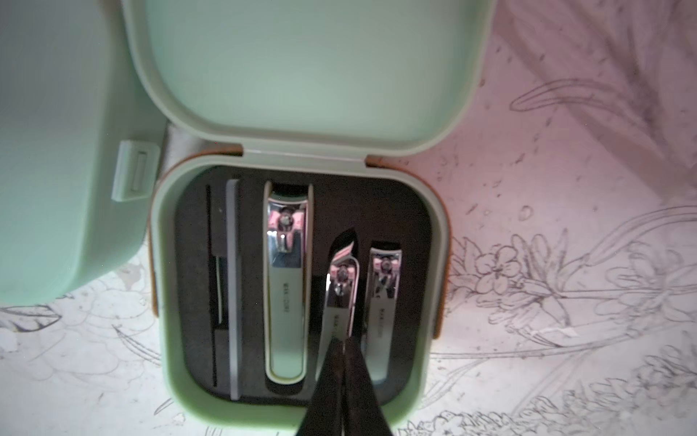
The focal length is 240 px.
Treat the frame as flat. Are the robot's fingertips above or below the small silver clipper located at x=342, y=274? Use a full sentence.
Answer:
In the frame, the robot's fingertips are below the small silver clipper located at x=342, y=274.
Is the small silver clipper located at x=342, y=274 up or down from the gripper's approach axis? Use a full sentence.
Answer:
For pointing at the small silver clipper located at x=342, y=274, the required vertical shift in the end effector's frame is up.
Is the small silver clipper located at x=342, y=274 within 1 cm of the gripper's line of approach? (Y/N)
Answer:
N
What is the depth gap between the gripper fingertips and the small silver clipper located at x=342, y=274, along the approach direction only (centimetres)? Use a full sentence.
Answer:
Measured along the approach axis, the fingertips are short of the small silver clipper located at x=342, y=274 by 1.2 cm.
